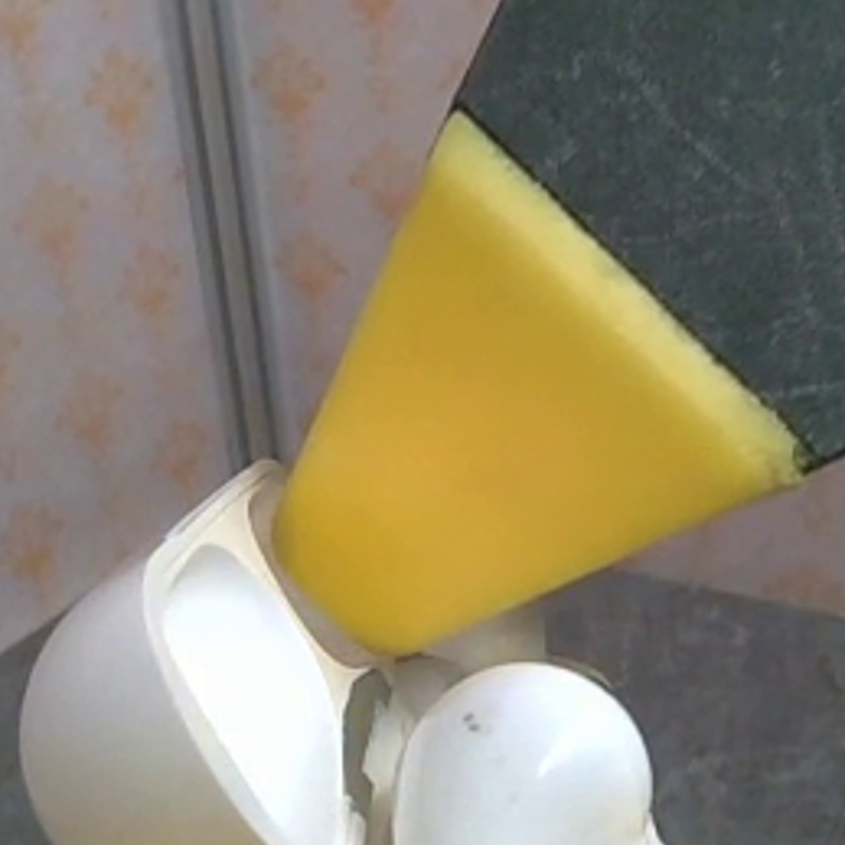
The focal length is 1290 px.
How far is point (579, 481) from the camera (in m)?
0.091
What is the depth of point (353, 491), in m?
0.097
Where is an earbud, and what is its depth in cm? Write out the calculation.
Position in the image: (523, 774)
Endpoints: (396, 810), (647, 810)
Size in the image = 647 - 396 = 251 px
Real size ≈ 1.5 cm
Distance = focal length × real size / size in the image = 1290 × 1.5 / 251 = 7.7 cm
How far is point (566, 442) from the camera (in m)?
0.090
